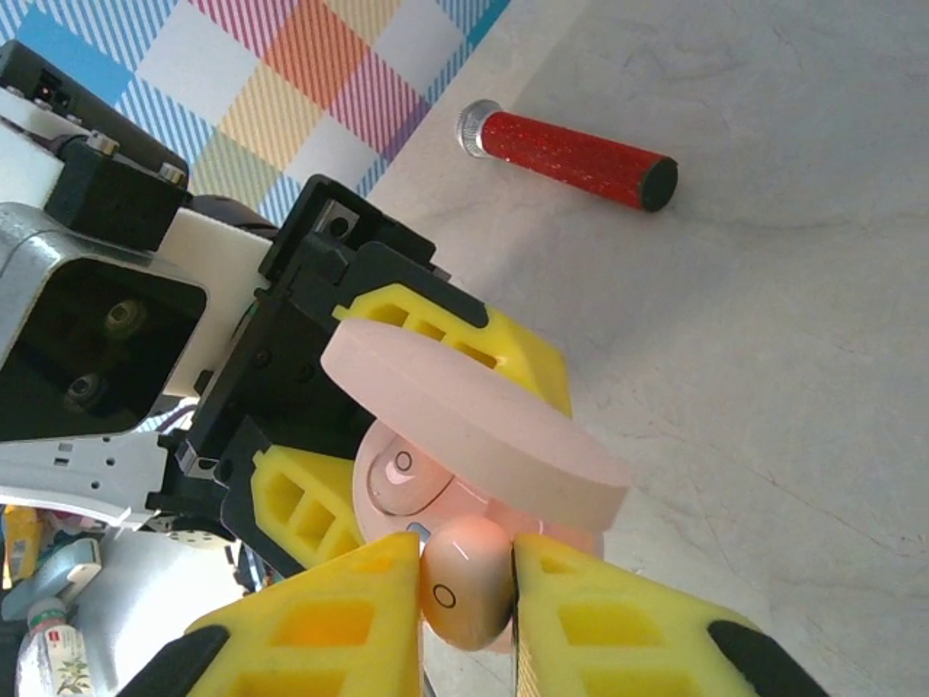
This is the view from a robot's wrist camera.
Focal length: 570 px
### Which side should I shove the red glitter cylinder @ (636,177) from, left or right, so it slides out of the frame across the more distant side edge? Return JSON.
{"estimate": "right"}

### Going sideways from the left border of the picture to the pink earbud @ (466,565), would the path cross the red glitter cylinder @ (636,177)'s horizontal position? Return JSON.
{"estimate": "no"}

